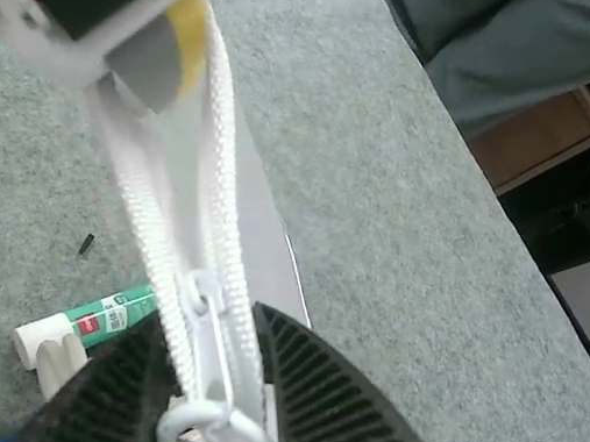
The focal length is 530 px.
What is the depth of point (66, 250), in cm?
26.6
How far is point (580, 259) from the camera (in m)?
1.37
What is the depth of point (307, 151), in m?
0.38
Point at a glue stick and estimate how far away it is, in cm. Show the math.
Location: (108, 316)
Opposite edges: (79, 307), (93, 344)
Span in the image = √((93 − 79)² + (344 − 307)²) = 40 px
True span ≈ 1.8 cm
Depth = focal length × true span / span in the image = 530 × 1.8 / 40 = 23.9 cm
